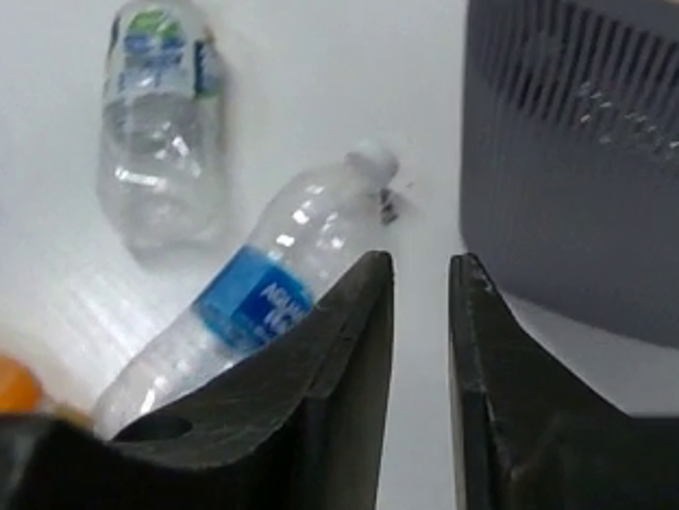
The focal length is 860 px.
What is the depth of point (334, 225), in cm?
54.7
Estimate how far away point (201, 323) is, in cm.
50.5
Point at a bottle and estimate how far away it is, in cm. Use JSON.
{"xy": [159, 134], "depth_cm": 51.9}
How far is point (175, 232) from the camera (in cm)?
53.7
